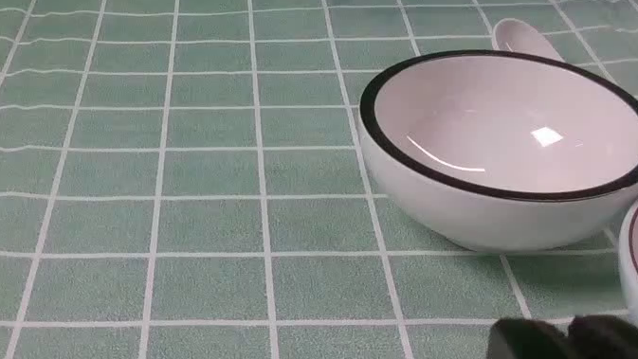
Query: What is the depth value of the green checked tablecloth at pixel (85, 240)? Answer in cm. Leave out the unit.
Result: 35.1
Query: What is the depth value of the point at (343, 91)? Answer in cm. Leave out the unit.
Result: 46.3
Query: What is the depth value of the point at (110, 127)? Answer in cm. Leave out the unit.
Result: 42.3
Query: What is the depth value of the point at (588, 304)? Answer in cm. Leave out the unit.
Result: 34.0
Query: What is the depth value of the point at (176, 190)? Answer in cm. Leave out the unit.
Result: 38.2
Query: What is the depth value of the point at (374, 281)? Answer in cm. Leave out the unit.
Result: 34.3
